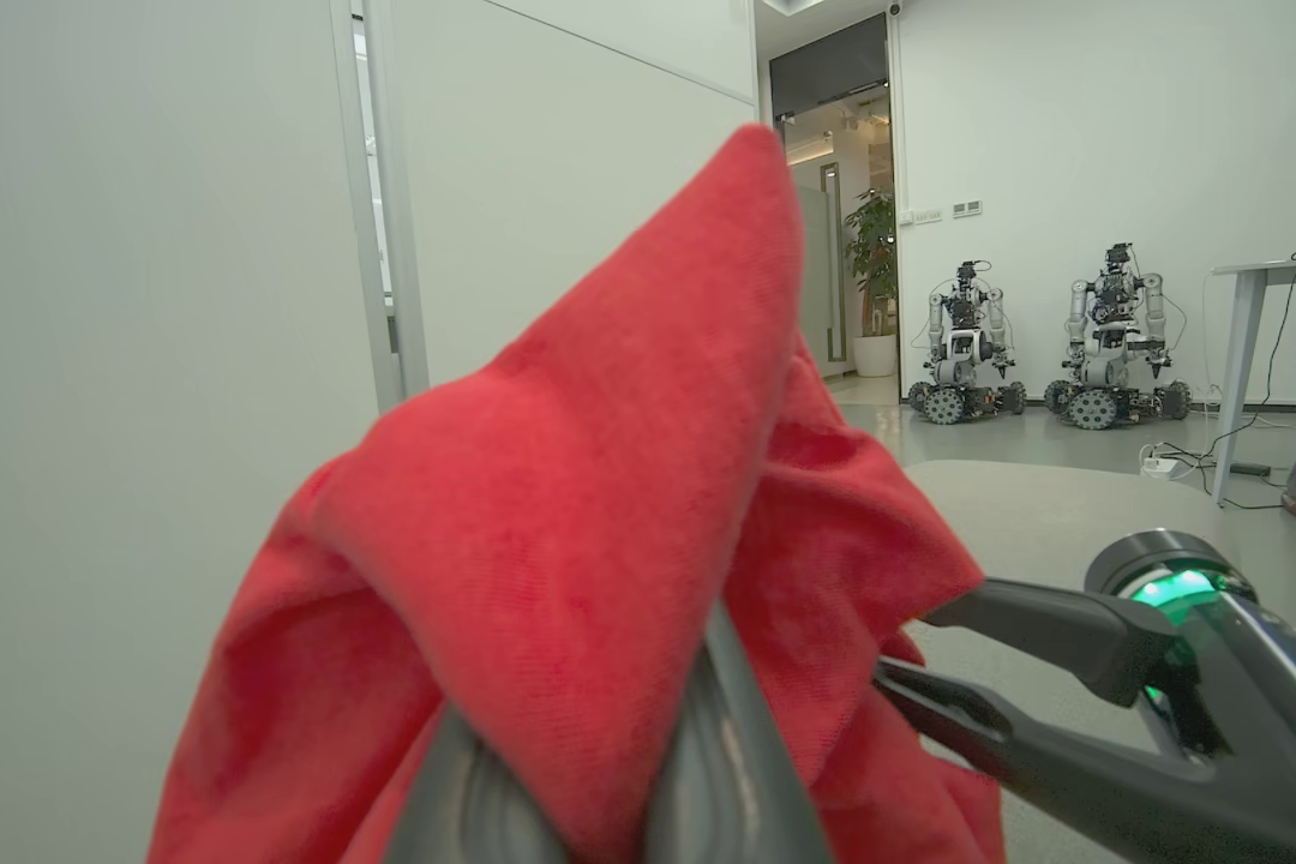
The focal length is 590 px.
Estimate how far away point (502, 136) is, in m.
0.944
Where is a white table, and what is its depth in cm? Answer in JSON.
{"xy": [1243, 329], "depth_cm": 175.0}
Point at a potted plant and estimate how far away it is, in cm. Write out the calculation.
Position in the image: (877, 241)
Endpoints: (868, 191), (874, 376)
Apparent size = √((874 - 868)² + (376 - 191)²) = 185 px
Real size ≈ 147.5 cm
Distance = focal length · real size / apparent size = 590 · 147.5 / 185 = 470.4 cm
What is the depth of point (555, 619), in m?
0.062
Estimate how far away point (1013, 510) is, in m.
0.878
